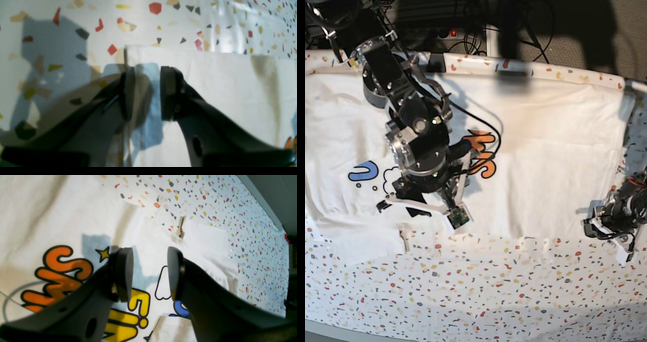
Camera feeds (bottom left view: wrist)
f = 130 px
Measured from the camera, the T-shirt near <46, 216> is 7.0 inches away.
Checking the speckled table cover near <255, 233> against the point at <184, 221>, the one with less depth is the point at <184, 221>.
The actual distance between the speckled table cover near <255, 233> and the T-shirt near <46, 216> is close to 22.9 inches.
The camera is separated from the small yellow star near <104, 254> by 8.0 inches.
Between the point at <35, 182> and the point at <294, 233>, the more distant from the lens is the point at <294, 233>.
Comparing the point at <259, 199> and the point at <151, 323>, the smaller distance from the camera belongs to the point at <151, 323>.
